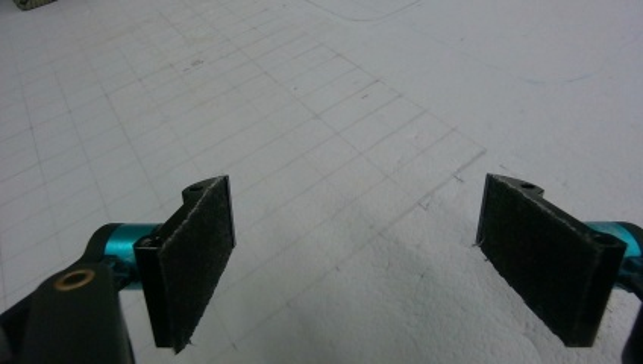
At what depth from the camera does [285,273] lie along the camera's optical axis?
13.5 cm

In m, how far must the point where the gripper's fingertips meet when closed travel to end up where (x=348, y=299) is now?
0.041

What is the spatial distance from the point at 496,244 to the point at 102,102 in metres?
0.246

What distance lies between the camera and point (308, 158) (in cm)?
17.2

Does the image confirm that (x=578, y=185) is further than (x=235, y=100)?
No

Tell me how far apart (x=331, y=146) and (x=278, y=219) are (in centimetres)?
5.0

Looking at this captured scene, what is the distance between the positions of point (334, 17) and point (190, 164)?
167 millimetres

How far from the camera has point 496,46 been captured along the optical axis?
0.216 meters

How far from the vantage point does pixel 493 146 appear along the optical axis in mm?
165

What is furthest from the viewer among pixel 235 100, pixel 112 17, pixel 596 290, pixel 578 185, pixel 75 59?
pixel 112 17

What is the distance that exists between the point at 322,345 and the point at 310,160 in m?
0.088

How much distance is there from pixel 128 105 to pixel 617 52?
12.22 inches

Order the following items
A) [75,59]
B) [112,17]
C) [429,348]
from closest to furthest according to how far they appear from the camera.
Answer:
[429,348], [75,59], [112,17]

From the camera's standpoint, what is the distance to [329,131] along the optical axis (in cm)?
18.3

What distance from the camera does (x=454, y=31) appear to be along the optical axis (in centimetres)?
23.2

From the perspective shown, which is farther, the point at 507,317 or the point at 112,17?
the point at 112,17

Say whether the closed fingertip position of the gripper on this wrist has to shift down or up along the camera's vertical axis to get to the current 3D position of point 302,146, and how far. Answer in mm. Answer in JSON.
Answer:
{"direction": "up", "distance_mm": 25}

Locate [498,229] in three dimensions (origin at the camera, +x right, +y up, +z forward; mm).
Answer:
(50, -14, 92)

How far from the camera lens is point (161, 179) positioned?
173 millimetres

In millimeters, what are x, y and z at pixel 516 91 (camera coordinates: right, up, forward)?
(112, 52, 188)

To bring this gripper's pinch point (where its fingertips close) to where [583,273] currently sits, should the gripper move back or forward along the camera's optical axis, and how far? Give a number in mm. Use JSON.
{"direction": "back", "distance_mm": 49}

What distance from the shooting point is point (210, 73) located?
0.750 ft

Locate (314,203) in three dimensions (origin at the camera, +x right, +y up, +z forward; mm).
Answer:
(-3, -11, 155)

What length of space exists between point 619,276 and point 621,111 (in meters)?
0.154

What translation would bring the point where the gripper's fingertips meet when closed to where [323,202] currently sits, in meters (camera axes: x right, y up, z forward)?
(-0.008, -0.003, 0.042)

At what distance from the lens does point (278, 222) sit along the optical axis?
0.493ft
